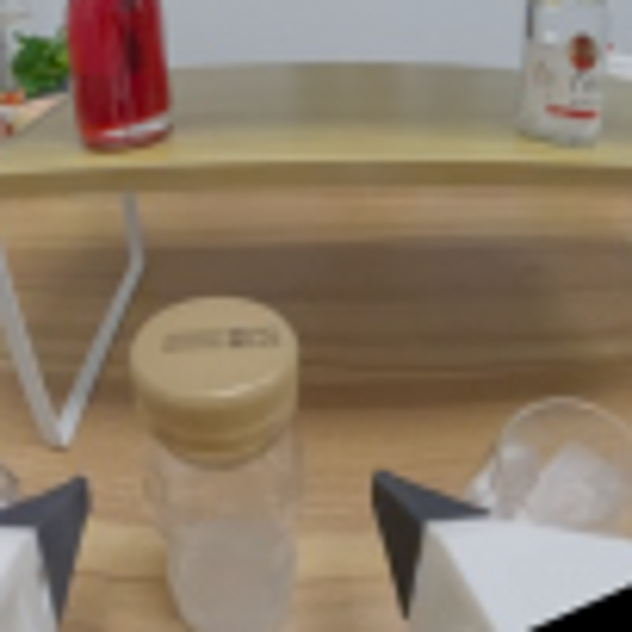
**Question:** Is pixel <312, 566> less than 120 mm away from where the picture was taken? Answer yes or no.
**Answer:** no

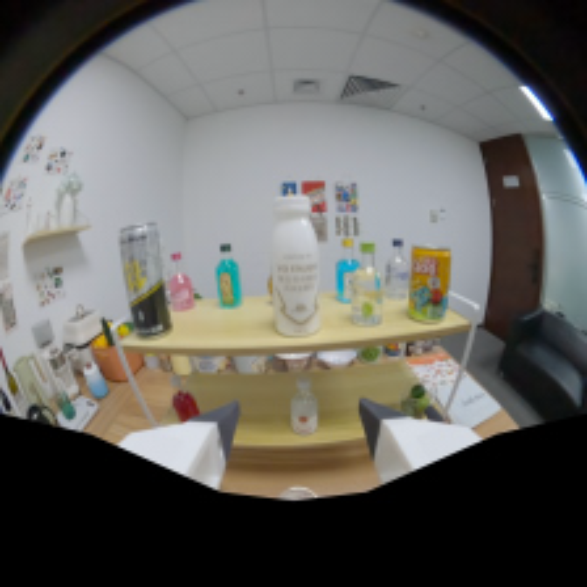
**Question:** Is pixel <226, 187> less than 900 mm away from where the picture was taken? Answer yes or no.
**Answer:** no

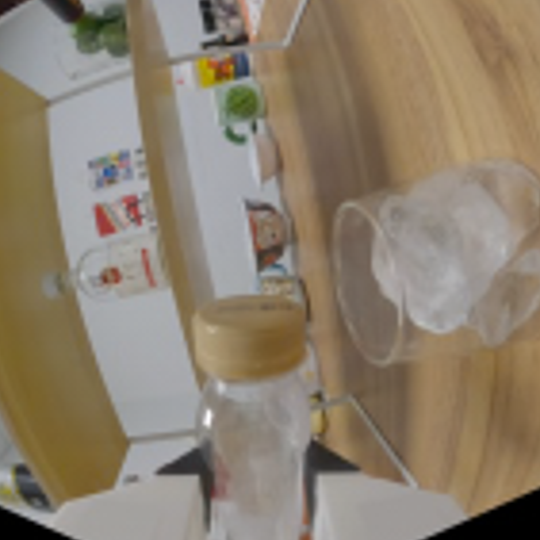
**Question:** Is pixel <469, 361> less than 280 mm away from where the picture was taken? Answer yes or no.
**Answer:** yes

